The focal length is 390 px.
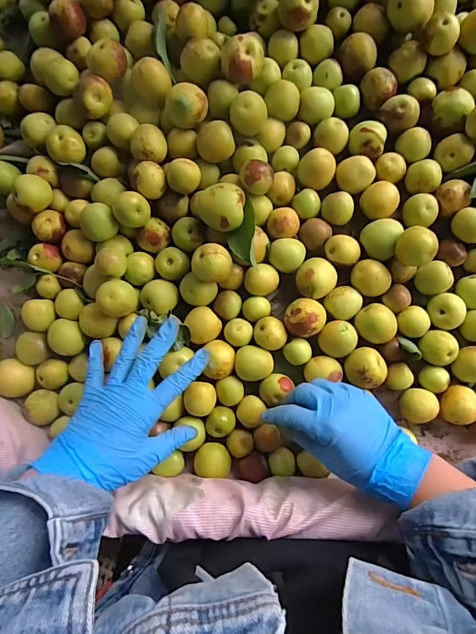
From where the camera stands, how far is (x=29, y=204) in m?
0.391

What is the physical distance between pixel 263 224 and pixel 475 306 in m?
0.237

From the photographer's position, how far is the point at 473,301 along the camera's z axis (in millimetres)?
400

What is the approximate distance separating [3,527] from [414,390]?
37.0 cm

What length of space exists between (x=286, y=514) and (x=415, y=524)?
10.6 centimetres

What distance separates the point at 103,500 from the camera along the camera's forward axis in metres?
0.293

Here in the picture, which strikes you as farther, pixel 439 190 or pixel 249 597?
pixel 439 190

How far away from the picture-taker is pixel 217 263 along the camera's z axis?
14.78 inches

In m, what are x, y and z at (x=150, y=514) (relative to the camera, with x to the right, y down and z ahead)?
(-0.078, 0.176, 0.345)

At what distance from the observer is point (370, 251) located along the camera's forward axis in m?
0.408

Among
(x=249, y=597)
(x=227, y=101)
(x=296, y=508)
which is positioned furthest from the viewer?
(x=227, y=101)

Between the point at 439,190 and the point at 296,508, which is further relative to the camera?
the point at 439,190

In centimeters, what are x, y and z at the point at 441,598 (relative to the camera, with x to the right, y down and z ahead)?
(11.9, 16.4, 22.5)

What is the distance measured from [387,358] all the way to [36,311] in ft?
1.234

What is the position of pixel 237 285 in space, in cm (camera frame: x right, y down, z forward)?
(-0.1, -3.4, 41.6)

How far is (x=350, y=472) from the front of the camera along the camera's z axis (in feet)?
1.045

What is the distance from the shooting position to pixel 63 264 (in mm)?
423

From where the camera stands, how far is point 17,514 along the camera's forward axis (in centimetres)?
25.7

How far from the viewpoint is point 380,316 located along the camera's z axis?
0.394 m

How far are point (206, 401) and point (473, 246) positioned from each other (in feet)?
1.068

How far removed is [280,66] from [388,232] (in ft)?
0.709

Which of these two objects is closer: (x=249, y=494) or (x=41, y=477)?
(x=41, y=477)

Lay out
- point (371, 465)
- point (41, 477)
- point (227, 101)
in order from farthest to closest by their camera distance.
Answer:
point (227, 101) → point (371, 465) → point (41, 477)
